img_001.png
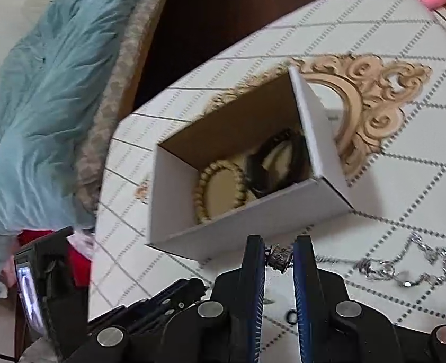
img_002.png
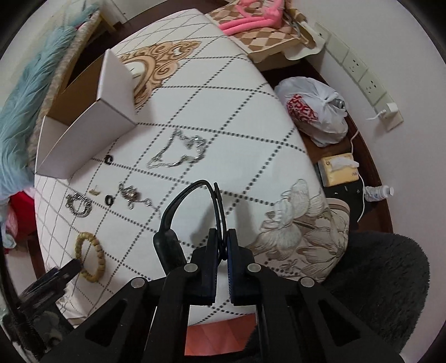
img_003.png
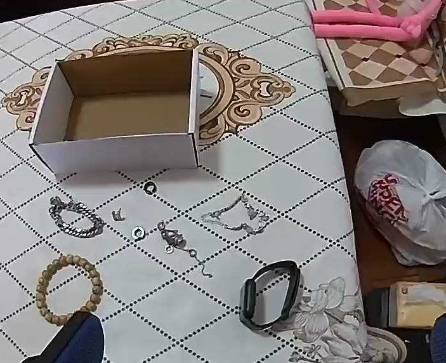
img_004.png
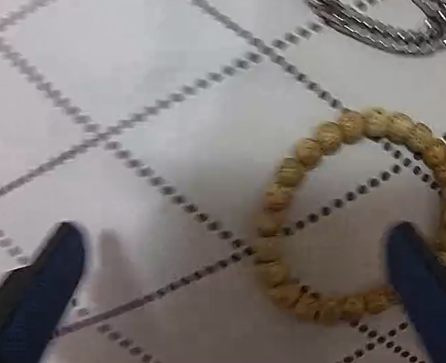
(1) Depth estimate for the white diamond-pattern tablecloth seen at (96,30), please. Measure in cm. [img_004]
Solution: 13.3 centimetres or so.
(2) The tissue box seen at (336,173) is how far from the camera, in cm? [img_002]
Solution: Maybe 45.8 centimetres.
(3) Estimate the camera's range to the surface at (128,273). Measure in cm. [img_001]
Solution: Depth: 41.9 centimetres.
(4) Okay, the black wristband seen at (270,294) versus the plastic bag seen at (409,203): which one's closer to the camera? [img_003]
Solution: Looks like the black wristband.
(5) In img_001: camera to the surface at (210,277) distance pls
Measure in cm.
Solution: About 32.8 centimetres.
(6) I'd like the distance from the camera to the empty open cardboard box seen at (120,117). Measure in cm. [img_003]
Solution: 47.3 centimetres or so.
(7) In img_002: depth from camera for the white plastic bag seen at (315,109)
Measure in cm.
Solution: About 40.2 centimetres.
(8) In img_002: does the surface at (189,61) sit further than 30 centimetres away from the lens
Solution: nope
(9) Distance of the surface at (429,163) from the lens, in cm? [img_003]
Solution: It's 76.3 centimetres away.
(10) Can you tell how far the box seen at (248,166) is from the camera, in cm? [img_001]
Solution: The camera is 30.7 centimetres from the box seen at (248,166).
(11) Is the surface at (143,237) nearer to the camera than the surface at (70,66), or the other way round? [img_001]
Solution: It's the surface at (143,237).
